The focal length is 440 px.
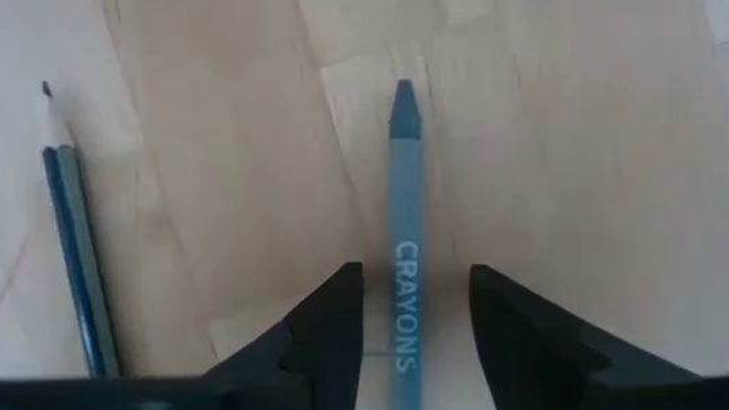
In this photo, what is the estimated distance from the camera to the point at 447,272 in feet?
0.395

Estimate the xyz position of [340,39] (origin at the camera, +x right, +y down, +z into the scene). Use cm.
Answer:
(-0.7, -4.5, 12.0)

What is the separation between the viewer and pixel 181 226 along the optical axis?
0.125 metres

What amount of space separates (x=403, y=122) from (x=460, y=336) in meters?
0.062

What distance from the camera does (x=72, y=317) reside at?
0.422 feet

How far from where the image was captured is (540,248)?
11.9cm

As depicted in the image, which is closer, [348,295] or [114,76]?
[348,295]

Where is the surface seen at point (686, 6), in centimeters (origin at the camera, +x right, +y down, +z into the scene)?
(8.6, -5.3, 11.3)

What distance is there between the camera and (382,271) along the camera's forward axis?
121 mm

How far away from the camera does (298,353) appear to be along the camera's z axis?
0.205 feet

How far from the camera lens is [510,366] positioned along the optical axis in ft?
0.273

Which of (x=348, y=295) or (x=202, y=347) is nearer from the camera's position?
(x=348, y=295)

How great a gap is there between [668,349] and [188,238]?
13.9 cm

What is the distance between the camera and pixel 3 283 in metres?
0.129

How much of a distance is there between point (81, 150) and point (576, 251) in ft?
0.466

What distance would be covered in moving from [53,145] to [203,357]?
74 mm

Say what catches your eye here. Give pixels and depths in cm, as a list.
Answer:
- grey-blue crayon [405,261]: 11.6 cm
